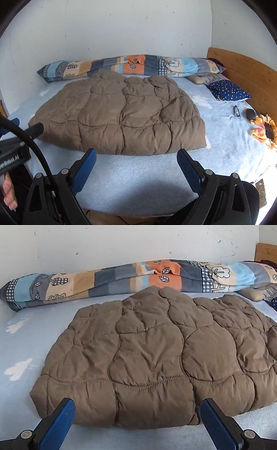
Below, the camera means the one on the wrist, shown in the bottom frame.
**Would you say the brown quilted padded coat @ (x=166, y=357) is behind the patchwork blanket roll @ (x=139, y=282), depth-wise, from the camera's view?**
no

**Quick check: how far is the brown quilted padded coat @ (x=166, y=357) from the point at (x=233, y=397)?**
107 mm

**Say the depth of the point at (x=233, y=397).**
177 mm

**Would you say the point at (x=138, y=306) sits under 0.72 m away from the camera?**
yes

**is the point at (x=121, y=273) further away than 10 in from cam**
yes

